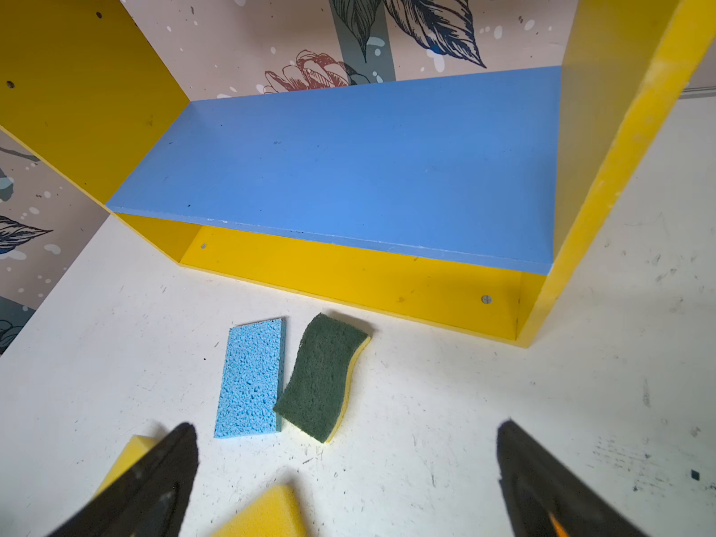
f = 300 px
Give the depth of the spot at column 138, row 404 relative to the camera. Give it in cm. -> 38.5 cm.
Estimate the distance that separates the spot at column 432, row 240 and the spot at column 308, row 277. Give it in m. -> 0.218 m.
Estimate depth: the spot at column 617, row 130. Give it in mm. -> 117 mm.
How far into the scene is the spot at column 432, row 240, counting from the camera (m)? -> 0.223 m.
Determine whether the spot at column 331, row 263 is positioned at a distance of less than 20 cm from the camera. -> No.
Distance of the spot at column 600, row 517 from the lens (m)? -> 0.064 m.
